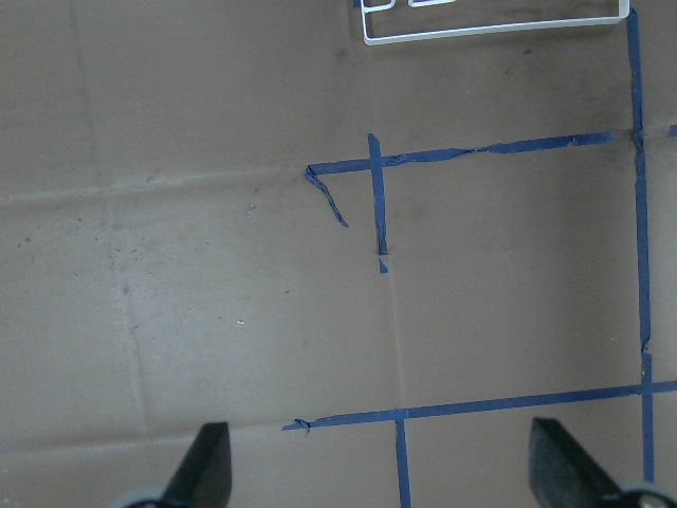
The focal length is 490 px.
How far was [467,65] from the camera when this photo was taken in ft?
1.426

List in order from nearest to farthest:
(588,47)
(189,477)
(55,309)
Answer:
(189,477), (588,47), (55,309)

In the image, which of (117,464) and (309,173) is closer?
(309,173)

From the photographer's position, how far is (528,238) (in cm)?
45.3

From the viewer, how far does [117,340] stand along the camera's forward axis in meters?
0.465

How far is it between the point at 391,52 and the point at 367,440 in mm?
361

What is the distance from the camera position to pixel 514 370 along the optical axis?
46.7cm

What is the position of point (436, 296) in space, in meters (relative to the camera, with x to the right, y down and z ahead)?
(0.089, 0.040, 0.460)

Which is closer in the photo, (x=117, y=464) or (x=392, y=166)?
(x=392, y=166)

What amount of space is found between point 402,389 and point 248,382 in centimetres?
14.8

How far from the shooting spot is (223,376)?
46.9 centimetres

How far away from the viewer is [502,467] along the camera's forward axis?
0.478 m

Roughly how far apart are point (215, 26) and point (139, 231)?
0.195 m

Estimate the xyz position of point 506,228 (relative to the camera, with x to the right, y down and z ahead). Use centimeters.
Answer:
(15.2, -2.4, 45.2)

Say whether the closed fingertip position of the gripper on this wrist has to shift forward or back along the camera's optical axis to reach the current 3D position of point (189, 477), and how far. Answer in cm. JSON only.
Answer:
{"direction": "back", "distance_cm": 4.6}

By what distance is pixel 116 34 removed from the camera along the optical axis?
43.3 cm

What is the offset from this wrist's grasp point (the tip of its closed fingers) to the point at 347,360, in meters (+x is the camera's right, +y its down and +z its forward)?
(-0.005, 0.043, 0.307)

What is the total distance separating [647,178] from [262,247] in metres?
0.357

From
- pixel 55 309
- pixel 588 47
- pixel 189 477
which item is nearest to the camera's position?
pixel 189 477

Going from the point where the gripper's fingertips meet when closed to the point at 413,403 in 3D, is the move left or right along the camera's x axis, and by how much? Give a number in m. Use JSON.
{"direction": "right", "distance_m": 0.058}

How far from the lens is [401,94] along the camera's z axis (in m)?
0.438

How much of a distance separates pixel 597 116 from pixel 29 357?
57.2 centimetres

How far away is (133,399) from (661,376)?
505 mm

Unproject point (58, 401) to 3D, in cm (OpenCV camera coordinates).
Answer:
(-27.2, 14.2, 47.3)

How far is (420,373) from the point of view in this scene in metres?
0.468

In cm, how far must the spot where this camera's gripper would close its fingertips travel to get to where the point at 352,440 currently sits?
33.9

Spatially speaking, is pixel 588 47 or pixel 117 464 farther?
pixel 117 464
